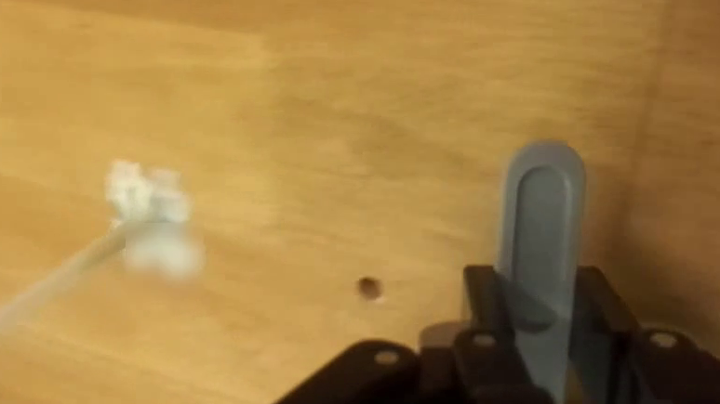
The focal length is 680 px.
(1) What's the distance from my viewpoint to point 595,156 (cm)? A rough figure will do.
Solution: Around 19 cm.
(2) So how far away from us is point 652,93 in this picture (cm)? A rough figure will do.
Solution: I'd estimate 18 cm.
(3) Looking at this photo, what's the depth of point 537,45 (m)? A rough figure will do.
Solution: Its depth is about 0.19 m.
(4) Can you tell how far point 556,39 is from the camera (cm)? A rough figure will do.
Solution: Its depth is about 19 cm.
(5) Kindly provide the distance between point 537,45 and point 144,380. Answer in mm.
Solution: About 234 mm, straight-line.
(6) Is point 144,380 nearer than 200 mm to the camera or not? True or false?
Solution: false
